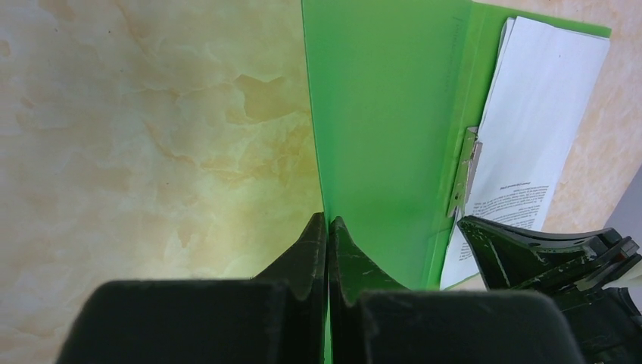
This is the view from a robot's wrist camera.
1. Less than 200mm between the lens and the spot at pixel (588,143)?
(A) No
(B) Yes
A
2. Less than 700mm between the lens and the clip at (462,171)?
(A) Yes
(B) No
A
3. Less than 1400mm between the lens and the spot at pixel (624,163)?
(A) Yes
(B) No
A
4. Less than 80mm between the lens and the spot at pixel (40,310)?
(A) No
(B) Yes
A
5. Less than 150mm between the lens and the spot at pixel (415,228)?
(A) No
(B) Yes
A
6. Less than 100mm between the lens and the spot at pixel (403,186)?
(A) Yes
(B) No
B
